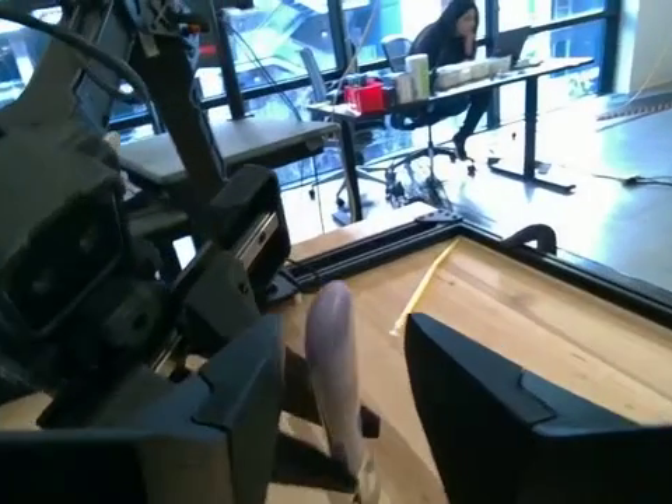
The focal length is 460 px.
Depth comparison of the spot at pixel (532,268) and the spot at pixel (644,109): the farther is the spot at pixel (644,109).
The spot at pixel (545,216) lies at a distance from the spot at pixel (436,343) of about 3.07 m.
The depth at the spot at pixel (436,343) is 0.09 m.
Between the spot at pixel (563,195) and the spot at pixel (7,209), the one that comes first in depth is the spot at pixel (7,209).
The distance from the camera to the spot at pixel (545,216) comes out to 2.88 m.
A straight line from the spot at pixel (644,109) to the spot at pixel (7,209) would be 5.51 m long.
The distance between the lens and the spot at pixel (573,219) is 2.78 m.
